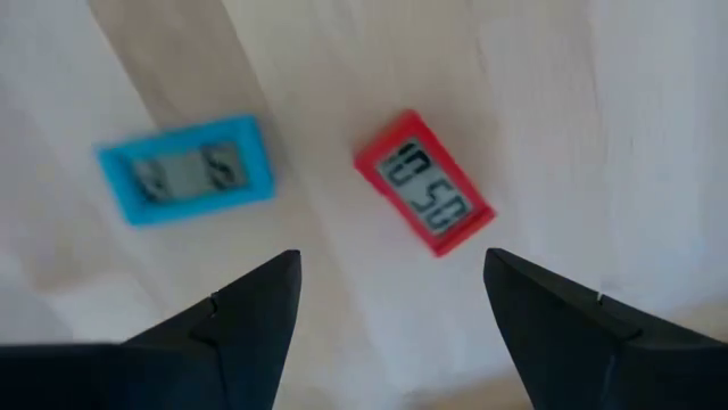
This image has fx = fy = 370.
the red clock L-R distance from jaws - 8 millimeters to the right
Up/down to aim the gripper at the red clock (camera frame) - up
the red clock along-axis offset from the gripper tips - 64 millimeters
